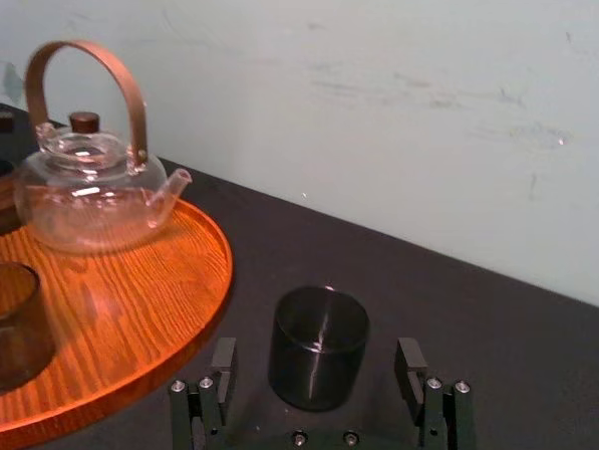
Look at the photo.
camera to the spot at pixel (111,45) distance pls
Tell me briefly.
Roughly 60.2cm from the viewpoint.
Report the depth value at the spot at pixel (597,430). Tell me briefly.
Approximately 27.5cm.
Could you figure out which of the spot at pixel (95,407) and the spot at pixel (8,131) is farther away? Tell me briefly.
The spot at pixel (8,131).
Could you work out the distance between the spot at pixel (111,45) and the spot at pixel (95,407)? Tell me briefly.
55.4cm or so.
